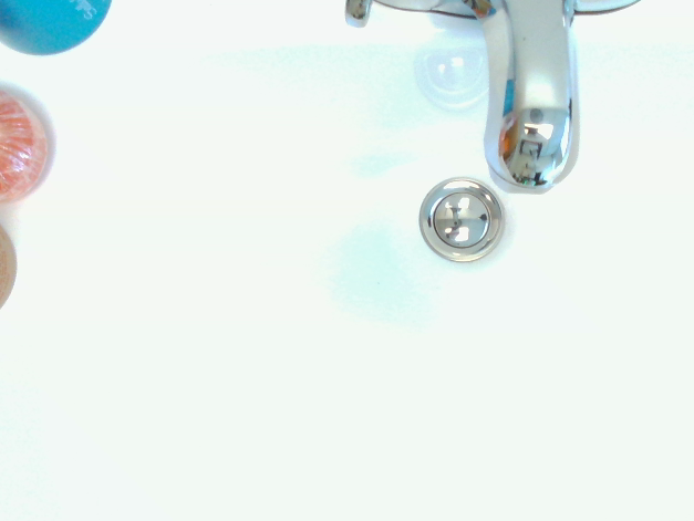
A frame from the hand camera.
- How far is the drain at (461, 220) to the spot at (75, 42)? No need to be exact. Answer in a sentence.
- The estimated distance from the spot at (75, 42) to the drain at (461, 220) is 13 in.
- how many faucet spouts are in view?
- There is one faucet spout.
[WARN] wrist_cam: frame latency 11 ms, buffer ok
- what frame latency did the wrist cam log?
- 11 ms
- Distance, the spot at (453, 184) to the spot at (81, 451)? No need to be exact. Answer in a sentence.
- The real-world distance between the spot at (453, 184) and the spot at (81, 451) is approximately 13 in.
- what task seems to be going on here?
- Possibly cleaning or inspecting a sink
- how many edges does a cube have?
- 12 edges
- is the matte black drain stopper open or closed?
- The drain stopper isn't matte black, it's shiny silver metal, and I can't be sure if it's open or closed.
